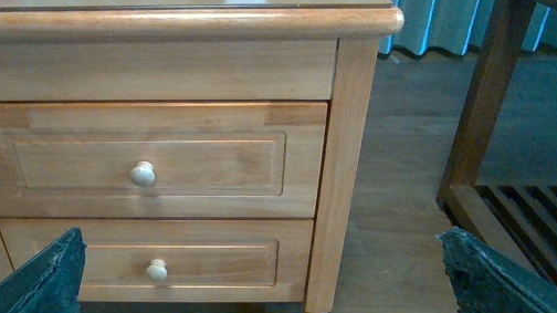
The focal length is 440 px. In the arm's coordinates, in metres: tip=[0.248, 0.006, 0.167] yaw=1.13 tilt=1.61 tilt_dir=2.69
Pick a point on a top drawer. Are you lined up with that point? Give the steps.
Top drawer: pixel (143, 160)
Where the gripper would land if lowered straight down: below the image
Gap right in the image ≈ -0.093 m
Gap up in the image ≈ 0.316 m
Image right, in the arm's axes = (cos(yaw), sin(yaw)) = (cos(1.13), sin(1.13)) = (0.427, 0.904)
Image up, in the arm's axes = (-sin(yaw), cos(yaw)) = (-0.904, 0.427)
Move = gap right × image right + gap up × image up = -0.093 × (0.427, 0.904) + 0.316 × (-0.904, 0.427) = (-0.325, 0.051) m
New position = tip + move = (0.248, 0.006) + (-0.325, 0.051) = (-0.077, 0.057) m
Distance to move = √((-0.325)² + 0.051²) = 0.329 m
Lined up (within 0.02 m)? 0.329 ≥ 0.02, so no
